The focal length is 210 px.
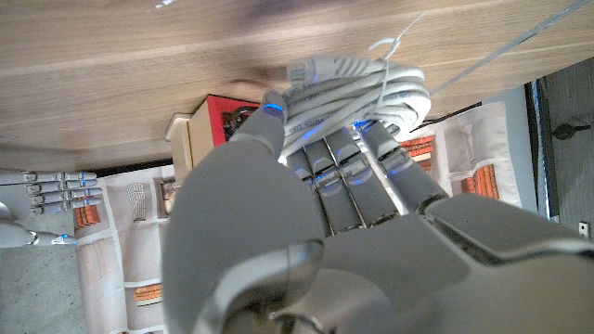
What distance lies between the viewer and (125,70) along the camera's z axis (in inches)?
8.20

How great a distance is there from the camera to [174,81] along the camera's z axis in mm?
243

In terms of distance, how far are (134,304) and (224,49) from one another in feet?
3.153

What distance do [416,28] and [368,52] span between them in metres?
0.048

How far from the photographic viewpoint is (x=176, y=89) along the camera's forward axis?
0.261 meters

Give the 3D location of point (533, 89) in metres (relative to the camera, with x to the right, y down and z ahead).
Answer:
(1.725, -0.591, 1.509)

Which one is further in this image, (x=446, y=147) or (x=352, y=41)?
(x=446, y=147)

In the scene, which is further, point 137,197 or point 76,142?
point 137,197

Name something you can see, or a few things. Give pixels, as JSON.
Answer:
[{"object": "cable coil", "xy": [357, 82]}]

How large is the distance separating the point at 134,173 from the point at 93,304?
45.7cm

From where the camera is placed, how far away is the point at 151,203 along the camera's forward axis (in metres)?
0.773

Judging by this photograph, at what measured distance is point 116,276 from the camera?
0.789 m

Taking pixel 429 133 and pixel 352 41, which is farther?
pixel 429 133

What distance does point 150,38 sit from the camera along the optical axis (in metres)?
0.171

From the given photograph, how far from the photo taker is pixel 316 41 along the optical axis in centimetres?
20.4

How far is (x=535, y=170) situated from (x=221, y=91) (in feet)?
7.480

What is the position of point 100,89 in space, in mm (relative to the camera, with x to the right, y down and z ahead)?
(-227, -93, 237)

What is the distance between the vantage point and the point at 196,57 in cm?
20.4
